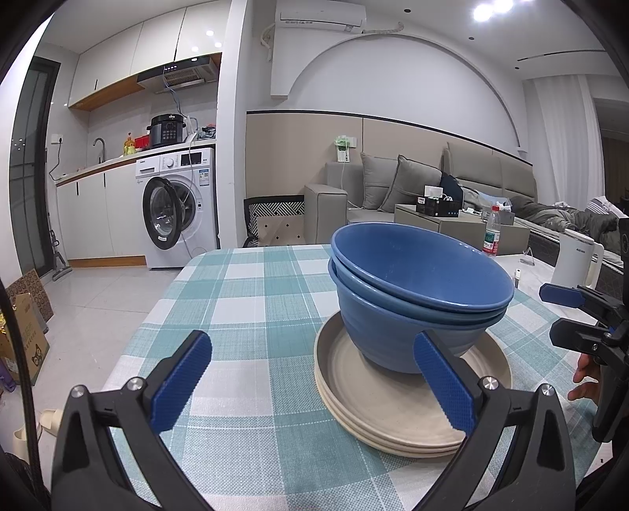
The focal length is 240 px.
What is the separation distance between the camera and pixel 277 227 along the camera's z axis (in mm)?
2151

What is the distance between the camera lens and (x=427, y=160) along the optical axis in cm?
208.4

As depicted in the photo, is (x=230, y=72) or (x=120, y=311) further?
(x=230, y=72)

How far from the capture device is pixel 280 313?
33.0cm

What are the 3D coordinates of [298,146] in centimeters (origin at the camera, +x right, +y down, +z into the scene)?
(-12.4, -99.3, 192.0)

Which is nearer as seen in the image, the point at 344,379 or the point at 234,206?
the point at 344,379

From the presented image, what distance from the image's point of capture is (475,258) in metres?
0.216

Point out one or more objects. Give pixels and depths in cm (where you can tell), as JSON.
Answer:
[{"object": "white kettle", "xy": [576, 261]}, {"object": "plastic bottle", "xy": [491, 236], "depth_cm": 75.4}, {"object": "teal checked table", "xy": [243, 306], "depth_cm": 34.1}, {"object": "washing machine", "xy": [179, 208], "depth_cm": 123.9}]

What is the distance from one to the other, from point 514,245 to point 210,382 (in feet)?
4.465

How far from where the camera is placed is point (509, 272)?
2.227ft

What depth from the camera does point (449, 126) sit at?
1.996 m

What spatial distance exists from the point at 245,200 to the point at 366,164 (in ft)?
3.414

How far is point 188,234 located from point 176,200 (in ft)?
1.083

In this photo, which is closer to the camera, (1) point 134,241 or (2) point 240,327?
(2) point 240,327

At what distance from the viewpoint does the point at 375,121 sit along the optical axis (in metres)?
1.908

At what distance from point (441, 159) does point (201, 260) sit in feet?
8.120

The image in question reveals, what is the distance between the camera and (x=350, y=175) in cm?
191.2

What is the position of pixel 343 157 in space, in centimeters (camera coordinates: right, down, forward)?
(27.1, -89.2, 193.7)
